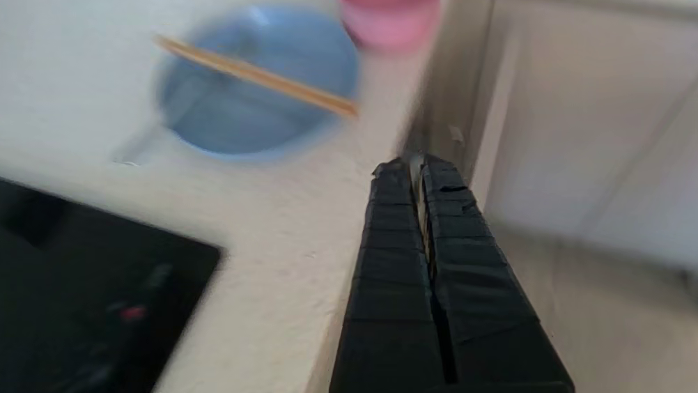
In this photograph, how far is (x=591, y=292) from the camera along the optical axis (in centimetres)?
109.9

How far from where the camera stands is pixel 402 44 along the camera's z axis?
19.18 inches

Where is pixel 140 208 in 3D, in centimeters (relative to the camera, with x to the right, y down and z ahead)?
(-18.9, 1.1, 41.9)

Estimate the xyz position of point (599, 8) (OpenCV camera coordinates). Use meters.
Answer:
(0.341, -0.256, 0.594)

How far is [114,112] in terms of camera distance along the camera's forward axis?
0.49 m

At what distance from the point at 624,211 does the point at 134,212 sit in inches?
36.94

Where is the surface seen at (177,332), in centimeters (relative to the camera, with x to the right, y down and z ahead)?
(-12.9, 10.2, 34.8)

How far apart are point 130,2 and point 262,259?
0.43 m

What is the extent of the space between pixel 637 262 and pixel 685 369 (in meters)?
0.26

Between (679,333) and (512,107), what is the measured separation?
734 millimetres

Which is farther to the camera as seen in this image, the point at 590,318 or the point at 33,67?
the point at 590,318

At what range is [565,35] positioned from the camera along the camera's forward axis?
0.64 metres

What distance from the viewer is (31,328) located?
1.193 ft

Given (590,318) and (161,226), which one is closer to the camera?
(161,226)

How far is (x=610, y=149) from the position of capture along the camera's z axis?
0.80 m

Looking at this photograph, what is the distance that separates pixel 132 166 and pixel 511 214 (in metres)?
0.89

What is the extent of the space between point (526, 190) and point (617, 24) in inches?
17.89

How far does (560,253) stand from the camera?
115.4 cm

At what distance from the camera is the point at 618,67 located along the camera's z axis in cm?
65.5

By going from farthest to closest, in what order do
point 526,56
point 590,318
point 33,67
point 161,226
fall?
point 590,318
point 526,56
point 33,67
point 161,226

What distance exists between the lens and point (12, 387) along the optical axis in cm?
34.2

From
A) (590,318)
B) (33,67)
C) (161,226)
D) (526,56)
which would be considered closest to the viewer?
(161,226)

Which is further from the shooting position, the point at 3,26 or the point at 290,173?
the point at 3,26
